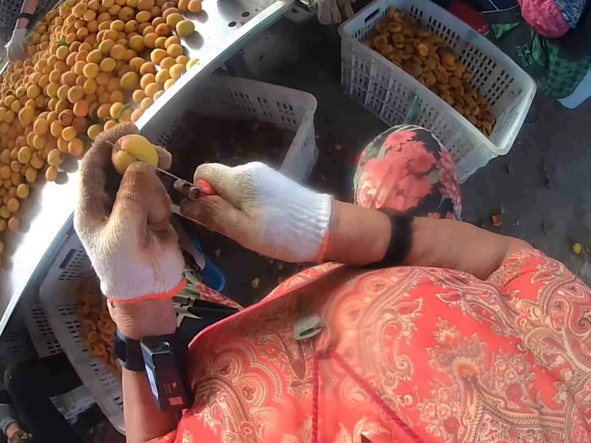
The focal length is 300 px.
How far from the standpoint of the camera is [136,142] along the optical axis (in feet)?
0.61

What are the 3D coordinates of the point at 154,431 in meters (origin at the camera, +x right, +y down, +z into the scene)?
(-0.131, 0.208, 0.209)

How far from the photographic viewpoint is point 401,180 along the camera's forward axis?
0.36m

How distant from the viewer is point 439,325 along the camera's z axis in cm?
17.0

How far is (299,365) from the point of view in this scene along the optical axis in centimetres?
20.2

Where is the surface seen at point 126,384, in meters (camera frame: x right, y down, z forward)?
(-0.162, 0.164, 0.224)

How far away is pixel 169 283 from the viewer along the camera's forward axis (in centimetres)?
21.5

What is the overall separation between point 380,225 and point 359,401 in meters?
0.14

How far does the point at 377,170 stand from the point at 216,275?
0.60 metres

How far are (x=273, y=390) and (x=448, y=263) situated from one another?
0.592ft

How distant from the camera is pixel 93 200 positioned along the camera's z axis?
178 millimetres

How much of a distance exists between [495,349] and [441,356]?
36mm

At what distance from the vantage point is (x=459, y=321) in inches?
6.57

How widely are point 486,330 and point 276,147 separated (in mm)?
711

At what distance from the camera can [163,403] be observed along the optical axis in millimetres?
188

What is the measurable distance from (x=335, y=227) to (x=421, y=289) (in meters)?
0.08

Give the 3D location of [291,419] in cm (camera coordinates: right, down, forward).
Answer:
(0.1, 12.8, 16.0)

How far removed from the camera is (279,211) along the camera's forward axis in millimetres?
221
